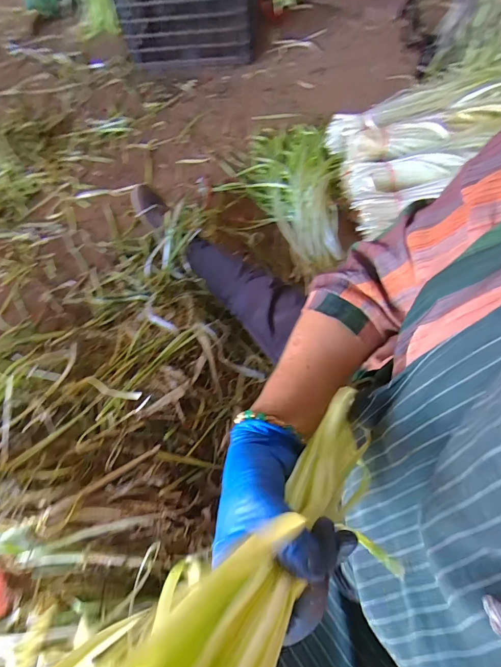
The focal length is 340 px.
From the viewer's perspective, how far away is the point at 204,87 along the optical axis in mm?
1289

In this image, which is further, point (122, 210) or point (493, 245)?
point (122, 210)

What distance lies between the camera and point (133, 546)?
47.2 centimetres

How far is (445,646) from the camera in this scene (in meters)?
0.21

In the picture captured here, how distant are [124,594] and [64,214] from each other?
1023 millimetres

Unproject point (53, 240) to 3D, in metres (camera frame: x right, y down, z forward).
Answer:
(-0.588, -0.277, 1.005)

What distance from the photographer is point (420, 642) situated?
224mm

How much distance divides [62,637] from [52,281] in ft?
2.67

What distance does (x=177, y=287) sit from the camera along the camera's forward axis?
2.862ft

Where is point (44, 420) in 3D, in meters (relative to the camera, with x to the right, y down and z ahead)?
(-0.329, 0.139, 0.534)

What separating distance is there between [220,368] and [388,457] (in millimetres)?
449

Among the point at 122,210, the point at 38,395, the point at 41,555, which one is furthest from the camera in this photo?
the point at 122,210

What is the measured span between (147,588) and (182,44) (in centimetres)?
159.3

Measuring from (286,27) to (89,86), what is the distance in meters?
0.80

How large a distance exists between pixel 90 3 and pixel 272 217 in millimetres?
1156

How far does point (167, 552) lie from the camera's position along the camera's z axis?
18.51 inches

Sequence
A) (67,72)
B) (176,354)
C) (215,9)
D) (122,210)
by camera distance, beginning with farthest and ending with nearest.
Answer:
(67,72)
(215,9)
(122,210)
(176,354)

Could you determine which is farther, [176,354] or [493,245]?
[176,354]

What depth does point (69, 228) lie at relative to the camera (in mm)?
1018

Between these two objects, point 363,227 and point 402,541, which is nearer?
point 402,541

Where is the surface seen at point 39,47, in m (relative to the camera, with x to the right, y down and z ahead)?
(-0.783, -1.061, 1.260)

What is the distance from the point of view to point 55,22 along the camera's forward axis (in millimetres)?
1440

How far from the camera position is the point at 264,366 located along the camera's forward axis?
2.265ft
